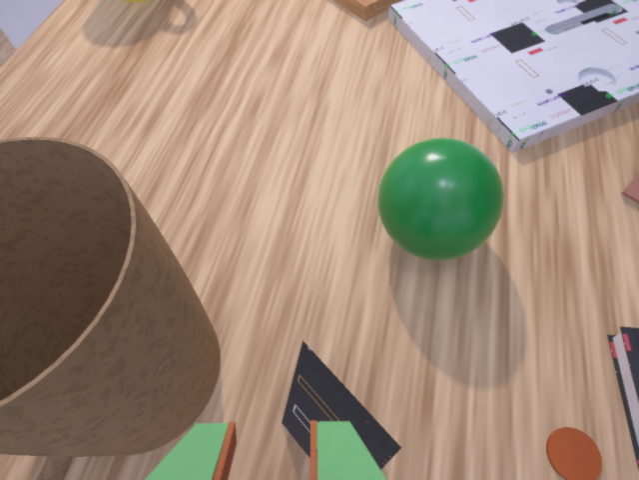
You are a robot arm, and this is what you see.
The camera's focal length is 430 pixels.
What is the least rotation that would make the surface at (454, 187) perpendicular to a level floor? 66 deg.
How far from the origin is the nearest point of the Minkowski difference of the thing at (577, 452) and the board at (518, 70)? 17 centimetres.
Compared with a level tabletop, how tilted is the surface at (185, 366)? 86 deg.
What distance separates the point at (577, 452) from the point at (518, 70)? 26 centimetres.
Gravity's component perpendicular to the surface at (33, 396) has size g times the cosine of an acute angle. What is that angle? 89 deg.
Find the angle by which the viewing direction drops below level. 59 deg.
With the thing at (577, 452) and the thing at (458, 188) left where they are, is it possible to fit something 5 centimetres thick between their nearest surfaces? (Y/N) Y.
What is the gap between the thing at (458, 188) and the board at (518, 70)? 6 centimetres.
